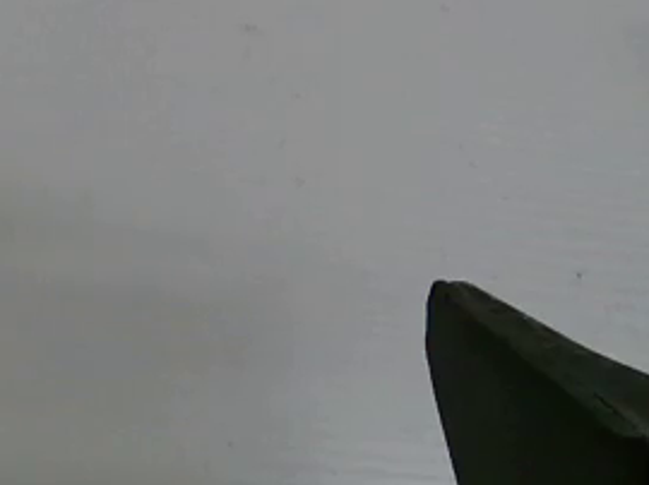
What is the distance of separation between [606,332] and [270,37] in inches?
4.87

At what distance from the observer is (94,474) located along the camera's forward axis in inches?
8.23

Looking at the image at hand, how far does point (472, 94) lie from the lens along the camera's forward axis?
0.920 feet

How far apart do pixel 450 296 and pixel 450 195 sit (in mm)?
121

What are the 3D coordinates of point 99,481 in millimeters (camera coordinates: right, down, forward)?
(-50, 54, 208)

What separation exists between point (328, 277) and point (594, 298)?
0.224 ft

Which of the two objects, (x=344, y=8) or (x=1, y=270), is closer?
(x=1, y=270)

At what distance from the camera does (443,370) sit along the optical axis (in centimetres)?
14.6

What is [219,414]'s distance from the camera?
22.1cm

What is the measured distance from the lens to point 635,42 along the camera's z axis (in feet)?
0.988

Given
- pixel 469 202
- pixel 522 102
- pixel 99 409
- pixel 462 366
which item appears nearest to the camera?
pixel 462 366

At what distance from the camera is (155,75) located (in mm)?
266

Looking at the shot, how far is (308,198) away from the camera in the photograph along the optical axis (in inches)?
10.00

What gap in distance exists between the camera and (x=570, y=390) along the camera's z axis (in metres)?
0.102

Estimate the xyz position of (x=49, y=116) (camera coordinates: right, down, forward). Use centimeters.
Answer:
(-7.7, -3.5, 25.4)

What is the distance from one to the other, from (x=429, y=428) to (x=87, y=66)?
0.449 feet

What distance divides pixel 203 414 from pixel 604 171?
5.22 inches

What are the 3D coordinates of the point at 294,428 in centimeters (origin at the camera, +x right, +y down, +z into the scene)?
(-0.8, 4.3, 22.2)

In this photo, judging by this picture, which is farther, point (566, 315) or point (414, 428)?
point (566, 315)

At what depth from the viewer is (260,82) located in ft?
0.890

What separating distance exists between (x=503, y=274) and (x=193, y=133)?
90 mm

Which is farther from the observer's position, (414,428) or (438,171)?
(438,171)

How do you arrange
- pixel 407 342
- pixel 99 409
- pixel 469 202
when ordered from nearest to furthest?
pixel 99 409 → pixel 407 342 → pixel 469 202
